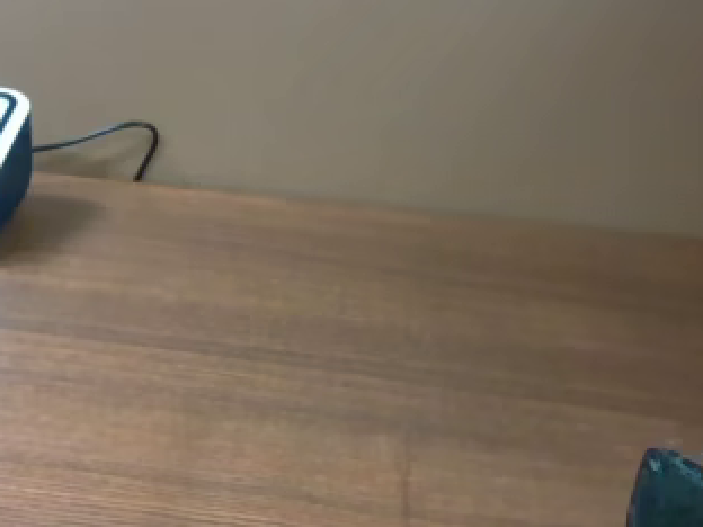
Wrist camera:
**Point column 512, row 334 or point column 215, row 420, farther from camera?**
Looks like point column 512, row 334.

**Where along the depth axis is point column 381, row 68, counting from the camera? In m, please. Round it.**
Its depth is about 0.59 metres.

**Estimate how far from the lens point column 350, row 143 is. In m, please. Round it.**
Point column 350, row 143 sits about 0.62 metres away.

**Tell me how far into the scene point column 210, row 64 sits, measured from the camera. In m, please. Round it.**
Roughly 0.58 metres from the viewpoint.

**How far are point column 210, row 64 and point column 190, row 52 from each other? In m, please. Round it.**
It comes to 0.02 metres.

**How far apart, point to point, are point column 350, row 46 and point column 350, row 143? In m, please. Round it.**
Around 0.08 metres.

